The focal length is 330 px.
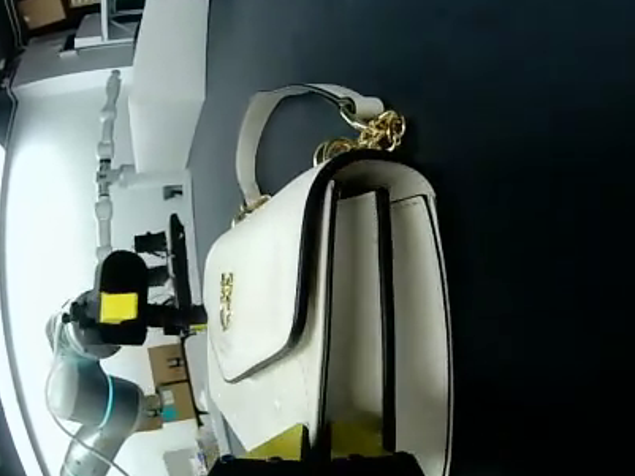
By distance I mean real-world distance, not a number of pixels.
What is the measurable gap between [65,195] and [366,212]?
321.8 centimetres

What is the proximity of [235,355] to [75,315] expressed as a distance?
28.9cm

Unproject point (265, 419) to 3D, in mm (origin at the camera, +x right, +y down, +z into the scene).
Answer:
(-24, 82, 134)

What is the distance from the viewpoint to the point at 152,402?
2.094 m

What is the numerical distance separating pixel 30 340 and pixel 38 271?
61.3 centimetres

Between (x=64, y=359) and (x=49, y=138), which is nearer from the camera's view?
(x=64, y=359)

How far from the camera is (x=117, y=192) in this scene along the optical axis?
2.639 m

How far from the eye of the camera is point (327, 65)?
0.572 feet

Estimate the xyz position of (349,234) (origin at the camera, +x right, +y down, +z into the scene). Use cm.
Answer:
(1.1, -0.1, 11.3)

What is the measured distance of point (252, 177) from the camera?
0.946 ft

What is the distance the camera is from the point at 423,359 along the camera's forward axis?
10.5 centimetres

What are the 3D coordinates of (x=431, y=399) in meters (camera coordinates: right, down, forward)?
(0.040, 0.054, 0.101)

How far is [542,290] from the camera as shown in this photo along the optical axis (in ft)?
0.247

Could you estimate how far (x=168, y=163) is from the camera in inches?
32.30

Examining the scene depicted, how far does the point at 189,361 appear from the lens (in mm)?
2349

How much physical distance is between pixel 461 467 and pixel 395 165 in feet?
0.366

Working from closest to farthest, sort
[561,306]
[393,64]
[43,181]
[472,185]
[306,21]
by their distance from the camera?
[561,306] → [472,185] → [393,64] → [306,21] → [43,181]

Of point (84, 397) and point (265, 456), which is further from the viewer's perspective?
point (84, 397)

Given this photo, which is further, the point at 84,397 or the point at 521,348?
the point at 84,397

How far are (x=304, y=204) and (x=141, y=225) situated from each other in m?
3.010

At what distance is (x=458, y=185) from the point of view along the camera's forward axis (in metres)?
0.103

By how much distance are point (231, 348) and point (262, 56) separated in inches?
9.96

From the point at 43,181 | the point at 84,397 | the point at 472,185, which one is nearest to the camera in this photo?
the point at 472,185
